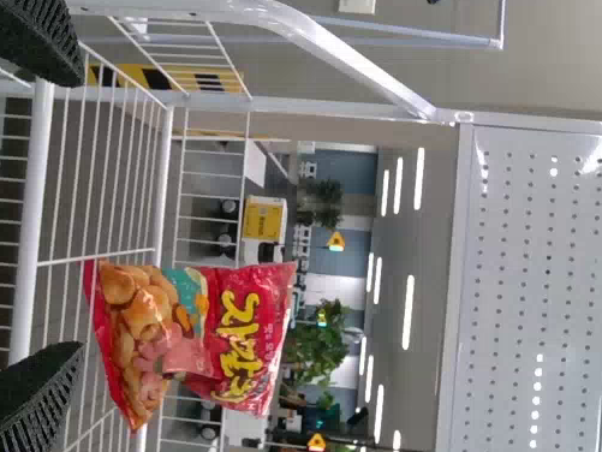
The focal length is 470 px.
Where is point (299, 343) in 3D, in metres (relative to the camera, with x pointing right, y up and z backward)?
(-0.032, -2.119, -8.626)

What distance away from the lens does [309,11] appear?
1.572 metres

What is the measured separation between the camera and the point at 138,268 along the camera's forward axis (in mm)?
428

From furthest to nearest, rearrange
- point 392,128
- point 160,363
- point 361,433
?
point 361,433
point 392,128
point 160,363

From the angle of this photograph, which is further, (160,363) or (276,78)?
(276,78)

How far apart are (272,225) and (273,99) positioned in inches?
170.59

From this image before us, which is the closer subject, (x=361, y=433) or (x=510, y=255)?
(x=510, y=255)

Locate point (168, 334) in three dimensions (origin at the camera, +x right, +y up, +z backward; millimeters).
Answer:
(-118, -97, -416)

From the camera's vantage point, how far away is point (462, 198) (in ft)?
1.784

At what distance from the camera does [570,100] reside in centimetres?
151.4

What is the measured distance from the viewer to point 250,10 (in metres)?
0.301

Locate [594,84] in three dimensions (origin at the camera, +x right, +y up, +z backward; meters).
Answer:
(0.922, 0.446, -1.510)

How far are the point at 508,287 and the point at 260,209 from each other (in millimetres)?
4417

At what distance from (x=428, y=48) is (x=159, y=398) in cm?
143.1

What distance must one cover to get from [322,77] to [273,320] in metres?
1.231

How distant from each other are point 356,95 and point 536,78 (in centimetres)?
57.0

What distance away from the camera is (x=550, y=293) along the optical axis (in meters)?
0.542

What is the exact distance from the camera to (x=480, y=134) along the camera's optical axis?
544mm

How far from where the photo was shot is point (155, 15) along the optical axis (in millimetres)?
308

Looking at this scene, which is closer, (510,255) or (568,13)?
(510,255)

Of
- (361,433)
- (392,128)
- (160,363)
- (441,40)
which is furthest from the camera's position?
(361,433)

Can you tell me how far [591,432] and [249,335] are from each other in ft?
1.303

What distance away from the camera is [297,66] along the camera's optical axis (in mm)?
1581
